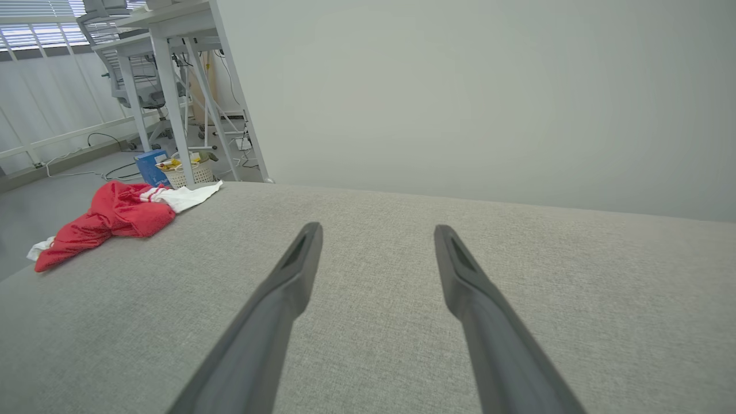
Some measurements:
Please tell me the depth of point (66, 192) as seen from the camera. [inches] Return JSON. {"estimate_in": 67.4}
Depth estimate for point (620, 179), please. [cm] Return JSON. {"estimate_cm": 50.6}
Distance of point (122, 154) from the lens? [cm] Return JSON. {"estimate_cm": 239.2}
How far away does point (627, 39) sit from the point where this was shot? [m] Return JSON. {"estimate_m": 0.411}
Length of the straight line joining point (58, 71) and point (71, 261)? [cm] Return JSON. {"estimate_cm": 300.1}
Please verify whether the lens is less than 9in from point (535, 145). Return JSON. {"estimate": false}
